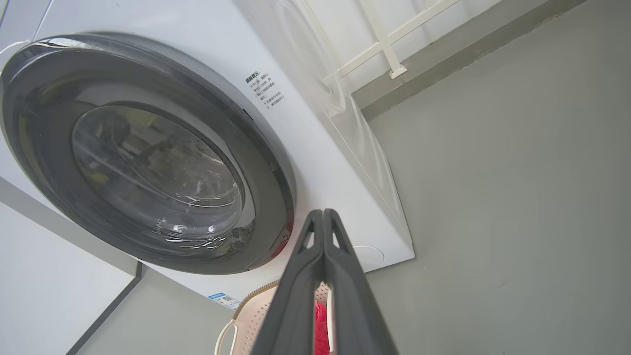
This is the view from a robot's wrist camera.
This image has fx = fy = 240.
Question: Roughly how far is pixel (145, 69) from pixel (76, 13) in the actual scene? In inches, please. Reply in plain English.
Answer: Measured in 3D, the distance from pixel (145, 69) to pixel (76, 13) is 4.5 inches.

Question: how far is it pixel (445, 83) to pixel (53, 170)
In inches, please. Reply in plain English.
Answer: As the crow flies, pixel (445, 83) to pixel (53, 170) is 45.0 inches.

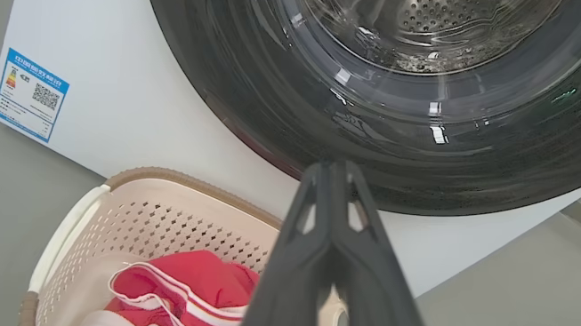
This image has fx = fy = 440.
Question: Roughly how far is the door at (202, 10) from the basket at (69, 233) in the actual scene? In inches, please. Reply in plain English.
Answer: Measured in 3D, the distance from the door at (202, 10) to the basket at (69, 233) is 8.1 inches.

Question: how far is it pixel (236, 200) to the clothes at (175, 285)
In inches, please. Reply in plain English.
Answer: As the crow flies, pixel (236, 200) to the clothes at (175, 285) is 3.8 inches.

